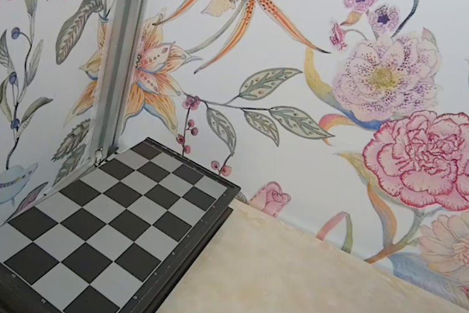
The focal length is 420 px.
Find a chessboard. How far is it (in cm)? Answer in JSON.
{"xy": [74, 272], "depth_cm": 37.7}
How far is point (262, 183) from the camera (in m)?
0.626
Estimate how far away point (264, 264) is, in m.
0.510
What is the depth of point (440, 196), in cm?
53.8
